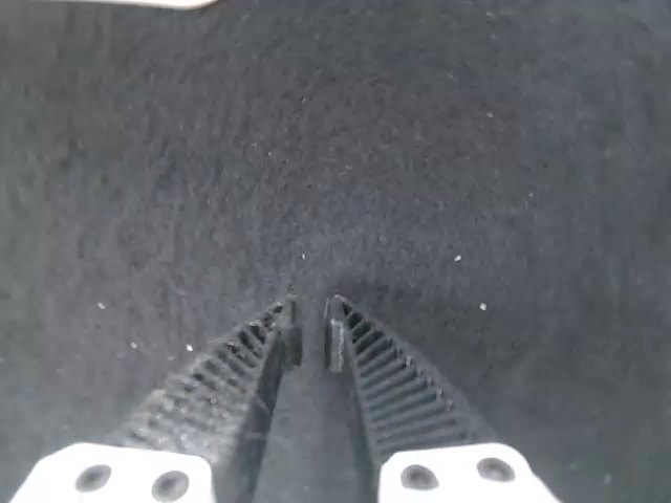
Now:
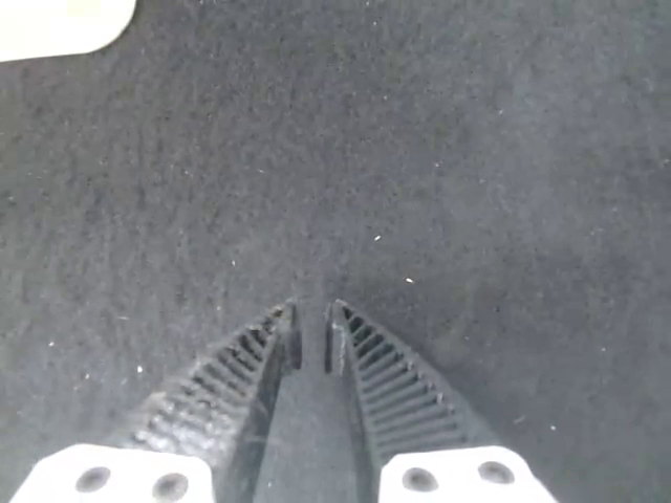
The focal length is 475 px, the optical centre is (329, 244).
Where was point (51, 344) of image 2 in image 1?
[102, 307]
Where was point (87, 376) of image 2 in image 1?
[135, 346]
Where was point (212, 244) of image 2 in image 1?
[285, 232]
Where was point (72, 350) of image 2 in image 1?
[123, 316]
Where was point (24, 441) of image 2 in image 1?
[57, 401]
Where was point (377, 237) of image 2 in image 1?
[460, 255]
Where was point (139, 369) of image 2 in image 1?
[189, 348]
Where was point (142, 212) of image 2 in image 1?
[216, 186]
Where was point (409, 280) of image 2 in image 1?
[486, 306]
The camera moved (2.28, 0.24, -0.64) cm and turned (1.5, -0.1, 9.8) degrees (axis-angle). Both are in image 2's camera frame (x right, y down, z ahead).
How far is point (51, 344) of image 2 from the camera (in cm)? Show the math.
Same point in image 1: (102, 307)
Lens distortion: small
Without the rotation = (102, 307) rotated by (-1.5, 0.1, -9.8) degrees = (117, 357)
Disparity in x = 117 - 51 = 66 px
Pixels from centre = 117 - 329 = -212 px
Depth = (focal length * move right - pixels from centre * move ahead) / disparity = (475 * 2.28 - (-212) * (-0.64)) / 66 = (1083 - 135.68) / 66 = 947.32 / 66 = 14.4 cm
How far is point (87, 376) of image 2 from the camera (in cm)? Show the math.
Same point in image 1: (135, 346)
Lens distortion: small
Without the rotation = (135, 346) rotated by (-1.5, 0.1, -9.8) degrees = (156, 391)
Disparity in x = 156 - 87 = 69 px
Pixels from centre = 156 - 329 = -173 px
Depth = (focal length * move right - pixels from centre * move ahead) / disparity = (475 * 2.28 - (-173) * (-0.64)) / 69 = (1083 - 110.72) / 69 = 972.28 / 69 = 14.1 cm
